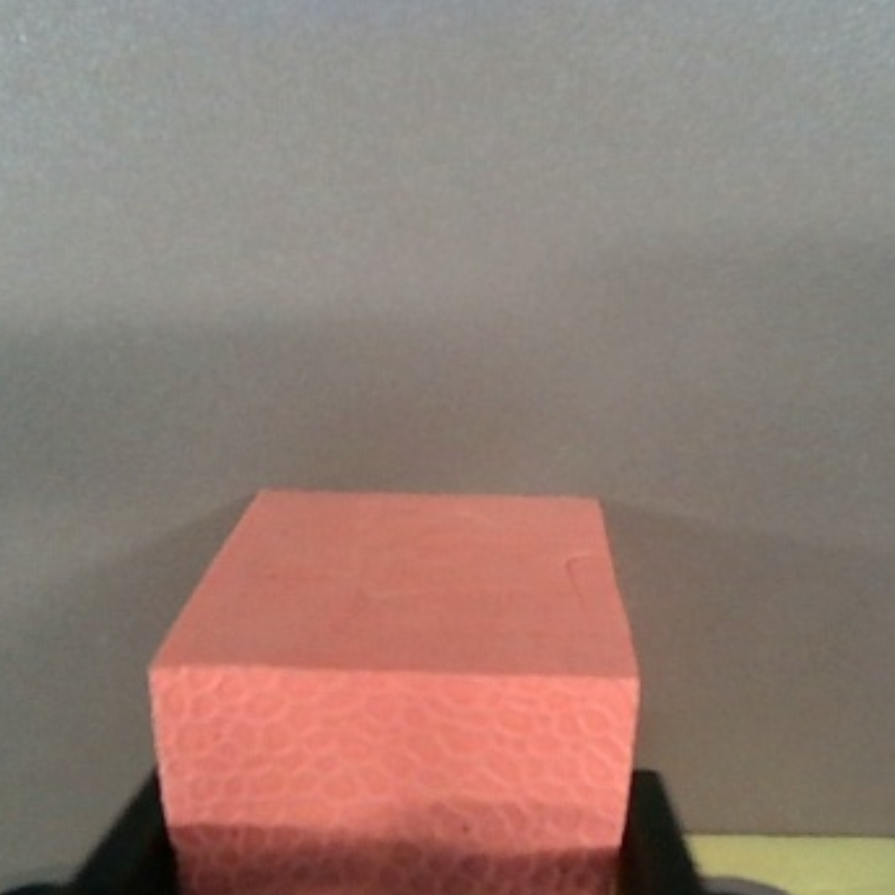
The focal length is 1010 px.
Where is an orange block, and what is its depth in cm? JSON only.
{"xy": [396, 675], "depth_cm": 11.9}
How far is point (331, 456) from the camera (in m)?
0.17
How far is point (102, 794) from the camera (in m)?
0.20
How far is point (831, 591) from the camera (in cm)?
17.8
